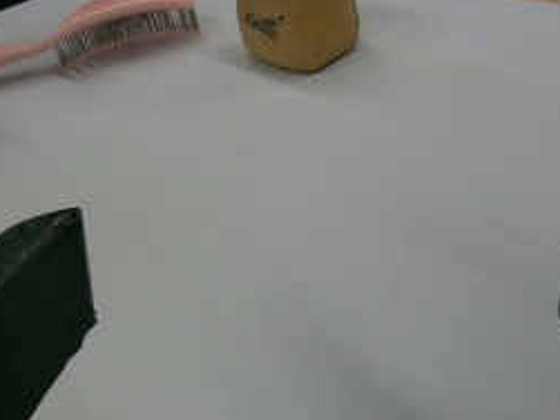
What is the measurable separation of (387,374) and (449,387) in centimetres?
2.0

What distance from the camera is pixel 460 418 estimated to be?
150 millimetres

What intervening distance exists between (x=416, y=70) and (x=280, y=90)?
0.087 metres

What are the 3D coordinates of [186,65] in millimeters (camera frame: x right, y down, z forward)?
(-70, -108, 359)

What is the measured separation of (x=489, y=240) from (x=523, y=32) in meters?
0.196

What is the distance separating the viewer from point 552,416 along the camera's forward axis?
0.146 m

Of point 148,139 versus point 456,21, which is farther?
point 456,21

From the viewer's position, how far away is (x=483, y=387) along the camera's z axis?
155 millimetres

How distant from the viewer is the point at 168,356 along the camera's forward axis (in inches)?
7.15

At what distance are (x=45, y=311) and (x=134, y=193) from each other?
7.35 inches

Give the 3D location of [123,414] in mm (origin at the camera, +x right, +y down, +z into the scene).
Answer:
(-53, 70, 168)

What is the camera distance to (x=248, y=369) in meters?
0.173

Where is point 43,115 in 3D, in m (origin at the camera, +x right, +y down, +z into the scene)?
(-0.167, -0.067, 0.338)

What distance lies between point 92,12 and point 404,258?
1.045ft

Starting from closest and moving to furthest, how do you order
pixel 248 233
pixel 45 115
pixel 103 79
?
pixel 248 233
pixel 45 115
pixel 103 79

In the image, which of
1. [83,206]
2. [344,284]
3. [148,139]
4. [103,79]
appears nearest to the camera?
[344,284]

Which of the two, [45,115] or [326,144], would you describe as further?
[45,115]

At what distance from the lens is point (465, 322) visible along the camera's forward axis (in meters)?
0.173

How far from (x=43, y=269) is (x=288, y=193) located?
0.168 meters

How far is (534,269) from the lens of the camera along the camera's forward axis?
184mm

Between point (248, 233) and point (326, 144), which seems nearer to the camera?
point (248, 233)

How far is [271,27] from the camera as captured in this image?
30.4cm

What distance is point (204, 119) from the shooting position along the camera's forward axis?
300 millimetres
